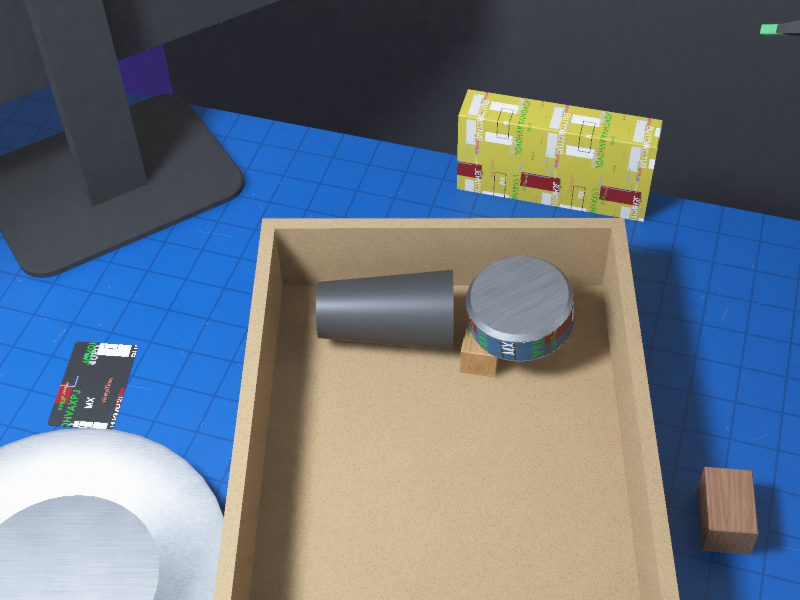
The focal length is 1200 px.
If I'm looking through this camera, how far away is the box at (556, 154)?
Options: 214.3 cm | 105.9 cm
105.9 cm
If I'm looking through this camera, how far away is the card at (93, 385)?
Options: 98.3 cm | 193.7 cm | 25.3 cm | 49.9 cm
98.3 cm
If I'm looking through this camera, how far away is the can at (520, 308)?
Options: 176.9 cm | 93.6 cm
93.6 cm
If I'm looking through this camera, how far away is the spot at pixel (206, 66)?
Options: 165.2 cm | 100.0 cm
165.2 cm
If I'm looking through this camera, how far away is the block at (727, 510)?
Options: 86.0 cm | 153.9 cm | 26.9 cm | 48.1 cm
86.0 cm
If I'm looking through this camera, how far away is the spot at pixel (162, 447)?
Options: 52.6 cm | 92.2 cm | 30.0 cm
92.2 cm
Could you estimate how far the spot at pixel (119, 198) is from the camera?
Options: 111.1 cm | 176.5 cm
111.1 cm
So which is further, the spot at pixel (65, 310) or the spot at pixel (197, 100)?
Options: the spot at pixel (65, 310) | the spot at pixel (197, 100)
the spot at pixel (197, 100)
